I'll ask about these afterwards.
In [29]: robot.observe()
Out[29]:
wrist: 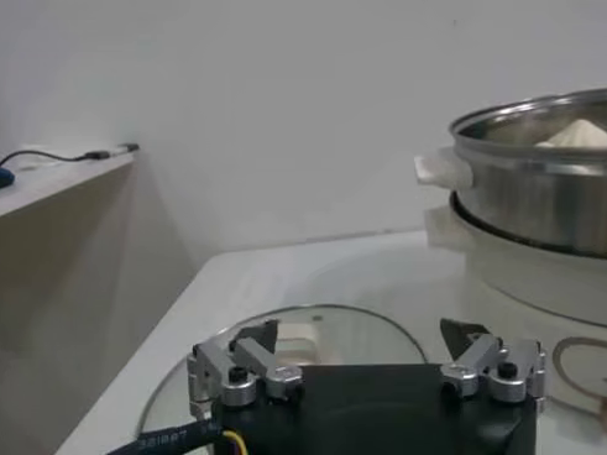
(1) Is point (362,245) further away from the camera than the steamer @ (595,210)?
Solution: Yes.
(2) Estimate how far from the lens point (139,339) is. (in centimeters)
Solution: 88.7
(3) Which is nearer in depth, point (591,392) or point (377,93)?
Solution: point (591,392)
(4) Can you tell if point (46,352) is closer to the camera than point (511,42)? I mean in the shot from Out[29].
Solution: No.
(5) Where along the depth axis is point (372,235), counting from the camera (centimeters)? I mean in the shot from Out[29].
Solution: 72.2
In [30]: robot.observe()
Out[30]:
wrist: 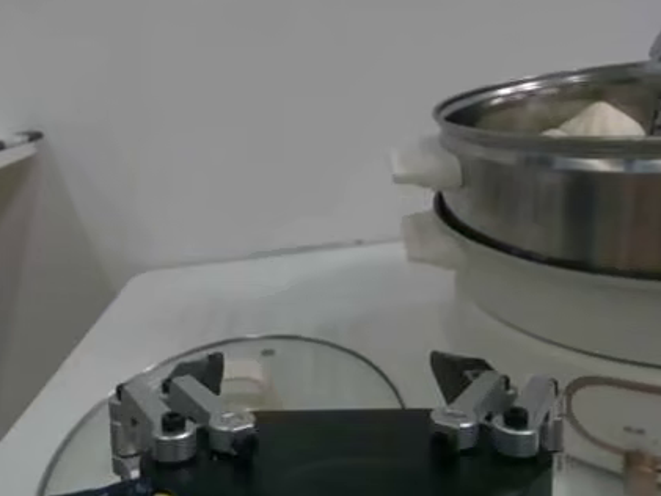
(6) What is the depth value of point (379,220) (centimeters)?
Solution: 72.5
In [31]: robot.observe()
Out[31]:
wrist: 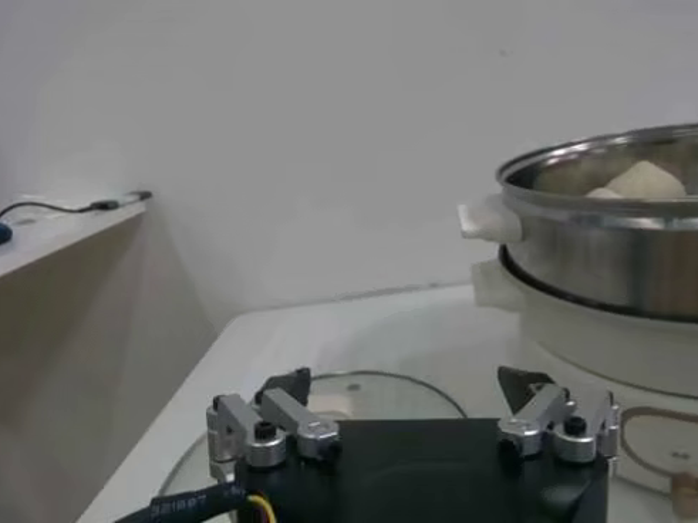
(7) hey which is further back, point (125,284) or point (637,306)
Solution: point (125,284)
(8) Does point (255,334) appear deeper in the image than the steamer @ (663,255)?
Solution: Yes.
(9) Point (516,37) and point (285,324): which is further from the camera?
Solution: point (285,324)
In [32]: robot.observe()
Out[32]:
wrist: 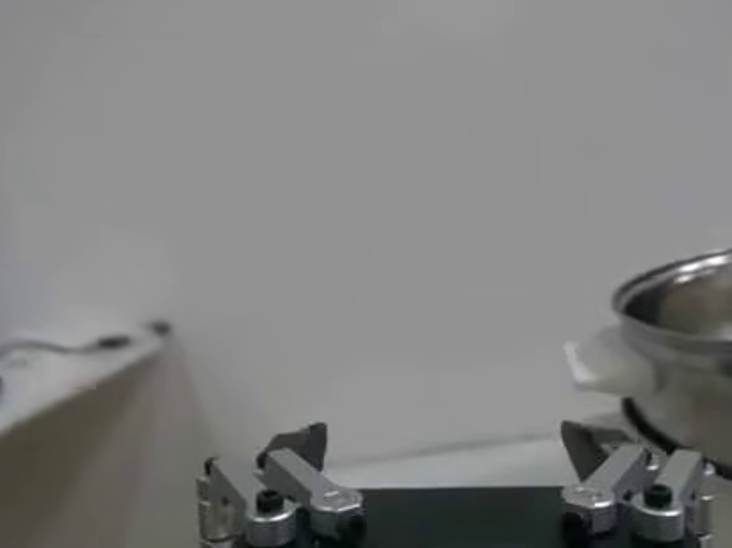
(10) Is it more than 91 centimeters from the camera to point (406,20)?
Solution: No.
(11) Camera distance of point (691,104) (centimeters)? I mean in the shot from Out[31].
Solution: 59.7
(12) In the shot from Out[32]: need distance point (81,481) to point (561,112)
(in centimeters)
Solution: 76.9
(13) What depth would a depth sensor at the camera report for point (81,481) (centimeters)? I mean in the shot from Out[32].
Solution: 80.5
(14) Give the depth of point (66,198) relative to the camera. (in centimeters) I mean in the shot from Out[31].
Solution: 76.5
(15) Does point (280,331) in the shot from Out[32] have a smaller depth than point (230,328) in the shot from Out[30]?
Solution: No.
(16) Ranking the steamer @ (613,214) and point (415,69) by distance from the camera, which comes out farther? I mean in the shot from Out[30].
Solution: point (415,69)
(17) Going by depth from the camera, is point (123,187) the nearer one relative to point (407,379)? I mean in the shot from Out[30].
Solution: No.
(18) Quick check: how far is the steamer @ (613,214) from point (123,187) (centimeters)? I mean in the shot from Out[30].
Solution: 62.1
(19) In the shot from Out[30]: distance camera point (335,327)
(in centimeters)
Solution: 54.5
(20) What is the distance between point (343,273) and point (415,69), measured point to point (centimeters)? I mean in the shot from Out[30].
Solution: 27.1
